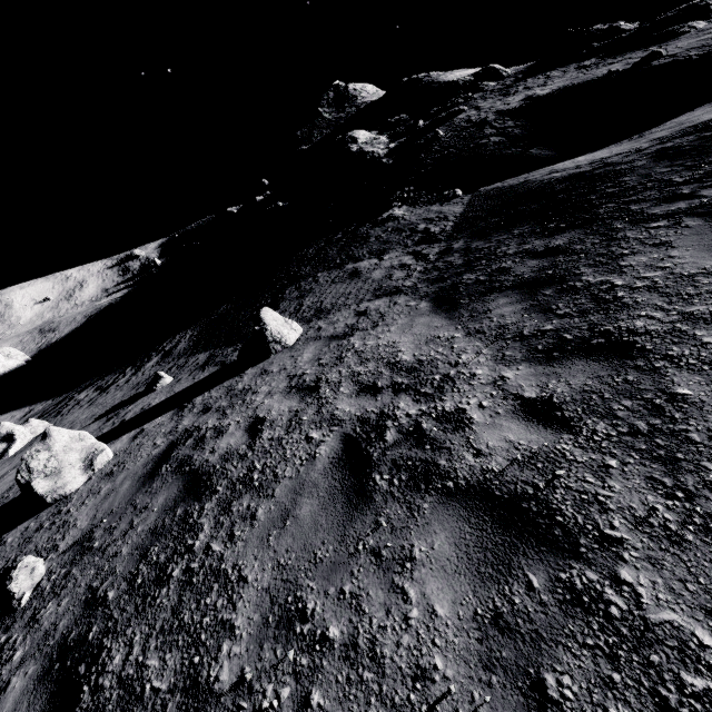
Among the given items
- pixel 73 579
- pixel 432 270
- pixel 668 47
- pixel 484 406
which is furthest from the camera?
pixel 668 47

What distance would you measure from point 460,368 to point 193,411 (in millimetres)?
5941

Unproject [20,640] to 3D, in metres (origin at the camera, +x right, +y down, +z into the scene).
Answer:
(-3.64, 3.09, 3.87)

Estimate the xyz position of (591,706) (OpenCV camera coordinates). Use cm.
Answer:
(111, 165, 168)

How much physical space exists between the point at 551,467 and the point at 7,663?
18.6 feet

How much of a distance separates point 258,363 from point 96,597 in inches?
221

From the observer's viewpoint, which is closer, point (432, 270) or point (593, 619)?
point (593, 619)

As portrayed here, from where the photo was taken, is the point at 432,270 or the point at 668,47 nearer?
the point at 432,270

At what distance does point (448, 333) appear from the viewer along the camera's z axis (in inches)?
223

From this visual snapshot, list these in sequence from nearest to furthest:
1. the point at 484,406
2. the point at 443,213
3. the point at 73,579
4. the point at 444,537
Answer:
1. the point at 444,537
2. the point at 484,406
3. the point at 73,579
4. the point at 443,213

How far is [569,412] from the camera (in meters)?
3.22

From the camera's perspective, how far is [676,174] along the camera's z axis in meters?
6.48

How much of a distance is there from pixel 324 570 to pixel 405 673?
0.98 meters

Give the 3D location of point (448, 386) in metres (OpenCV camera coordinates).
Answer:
(1.14, 0.37, 4.35)

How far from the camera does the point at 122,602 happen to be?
3623mm

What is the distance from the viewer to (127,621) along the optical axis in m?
3.38

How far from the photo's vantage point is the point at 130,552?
14.0 feet

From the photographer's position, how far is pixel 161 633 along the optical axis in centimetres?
308

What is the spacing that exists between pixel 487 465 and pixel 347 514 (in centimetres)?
133

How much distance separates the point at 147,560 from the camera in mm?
4004

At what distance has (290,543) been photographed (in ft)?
10.7

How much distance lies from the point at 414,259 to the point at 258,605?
9746 mm
